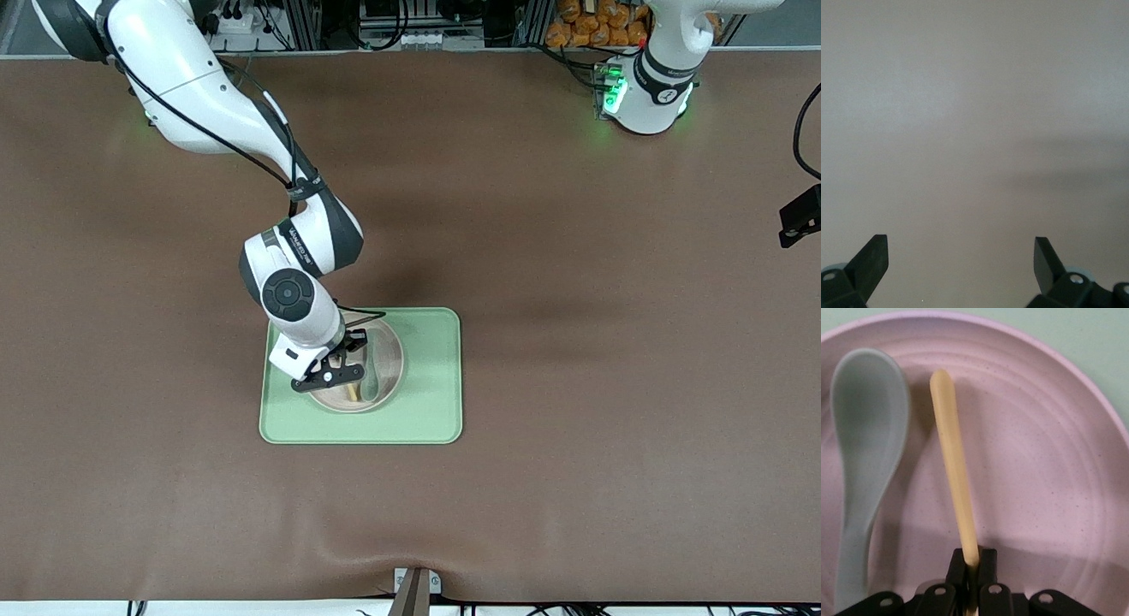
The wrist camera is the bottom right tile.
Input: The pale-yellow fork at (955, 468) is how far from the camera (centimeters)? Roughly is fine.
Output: 14 cm
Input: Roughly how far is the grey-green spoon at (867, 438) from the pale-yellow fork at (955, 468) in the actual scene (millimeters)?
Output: 43 mm
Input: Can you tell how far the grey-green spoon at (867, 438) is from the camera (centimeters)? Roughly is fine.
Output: 15 cm
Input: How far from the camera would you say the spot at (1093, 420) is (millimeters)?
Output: 147 mm
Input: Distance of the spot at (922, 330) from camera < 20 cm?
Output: yep
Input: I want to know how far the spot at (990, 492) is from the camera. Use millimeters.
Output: 160 mm
